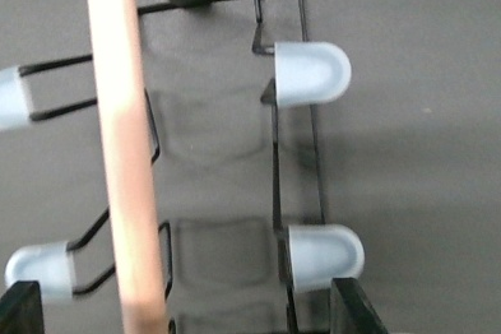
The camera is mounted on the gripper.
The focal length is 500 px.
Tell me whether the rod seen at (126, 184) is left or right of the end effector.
Left, as far as I can tell.

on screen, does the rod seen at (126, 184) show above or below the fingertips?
The rod seen at (126, 184) appears above the fingertips in the camera image.

